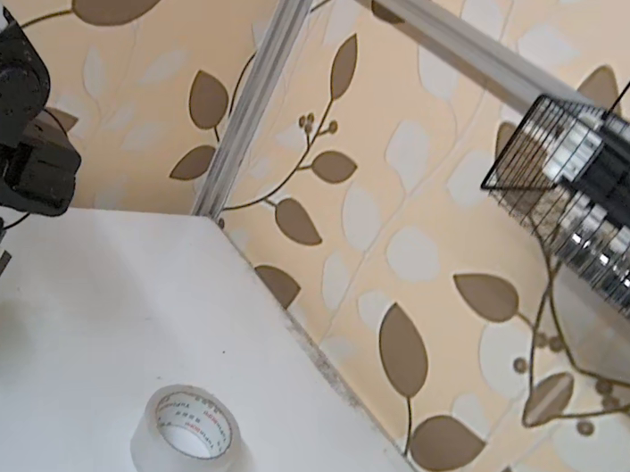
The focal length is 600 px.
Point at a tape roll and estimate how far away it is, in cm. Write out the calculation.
Location: (168, 464)
Edge pixels: (140, 420), (230, 465)
Size in the image = √((230 − 140)² + (465 − 420)²) = 101 px
True size ≈ 9.4 cm
Distance = focal length × true size / size in the image = 600 × 9.4 / 101 = 55.8 cm
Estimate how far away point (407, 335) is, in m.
0.784
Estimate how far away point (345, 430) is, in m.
0.782
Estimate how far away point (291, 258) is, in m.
0.924
